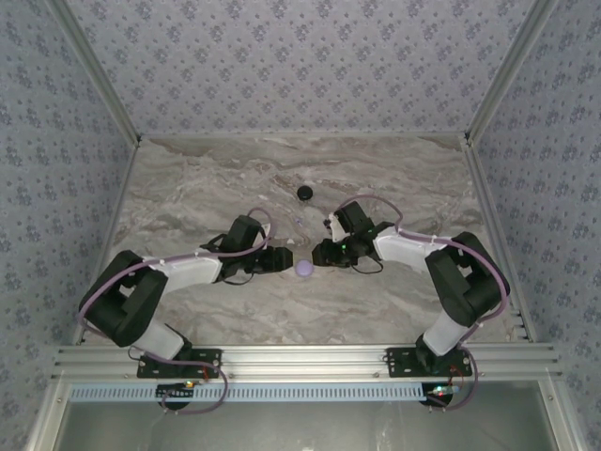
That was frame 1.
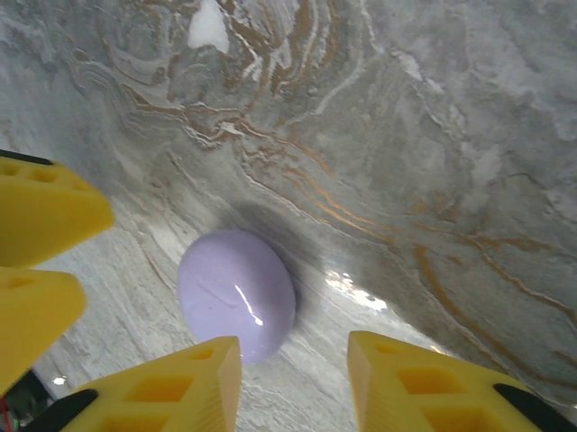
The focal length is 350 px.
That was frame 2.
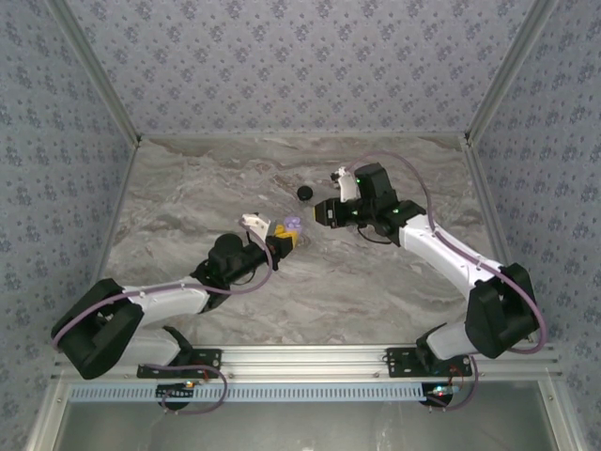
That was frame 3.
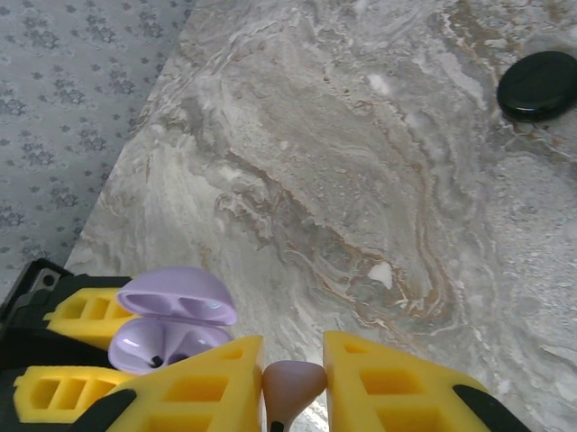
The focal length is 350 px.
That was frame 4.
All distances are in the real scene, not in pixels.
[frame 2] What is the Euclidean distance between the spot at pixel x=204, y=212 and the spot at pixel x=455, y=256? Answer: distance from the spot at pixel x=204, y=212 to the spot at pixel x=455, y=256 is roughly 9.6 cm
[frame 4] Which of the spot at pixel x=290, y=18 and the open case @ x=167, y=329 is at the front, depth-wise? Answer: Checking the spot at pixel x=290, y=18 against the open case @ x=167, y=329, the one with less depth is the open case @ x=167, y=329.
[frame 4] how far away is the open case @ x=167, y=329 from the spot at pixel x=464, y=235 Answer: The Euclidean distance from the spot at pixel x=464, y=235 to the open case @ x=167, y=329 measures 20.9 cm.
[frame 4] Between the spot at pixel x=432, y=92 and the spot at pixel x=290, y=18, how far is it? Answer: The spot at pixel x=290, y=18 and the spot at pixel x=432, y=92 sit about 23.3 cm from each other.
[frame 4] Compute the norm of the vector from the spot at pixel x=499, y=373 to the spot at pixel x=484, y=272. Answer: The straight-line distance between the spot at pixel x=499, y=373 and the spot at pixel x=484, y=272 is 6.3 cm.
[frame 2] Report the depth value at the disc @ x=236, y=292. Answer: From where the picture was taken, the disc @ x=236, y=292 is about 11.2 cm away.
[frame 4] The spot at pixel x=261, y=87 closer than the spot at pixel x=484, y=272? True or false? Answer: false
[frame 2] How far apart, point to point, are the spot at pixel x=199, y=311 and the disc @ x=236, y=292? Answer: The distance of the spot at pixel x=199, y=311 from the disc @ x=236, y=292 is about 2.2 cm.
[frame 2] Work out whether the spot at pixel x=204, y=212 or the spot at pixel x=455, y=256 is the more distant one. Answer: In terms of distance to the camera, between the spot at pixel x=204, y=212 and the spot at pixel x=455, y=256 the larger belongs to the spot at pixel x=204, y=212.
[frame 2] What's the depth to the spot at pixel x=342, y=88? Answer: The spot at pixel x=342, y=88 has a depth from the camera of 10.2 cm.
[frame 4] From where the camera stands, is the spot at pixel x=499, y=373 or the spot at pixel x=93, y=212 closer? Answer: Out of the spot at pixel x=499, y=373 and the spot at pixel x=93, y=212, closest to the camera is the spot at pixel x=499, y=373.
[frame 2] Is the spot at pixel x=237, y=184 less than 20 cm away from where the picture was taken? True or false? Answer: true
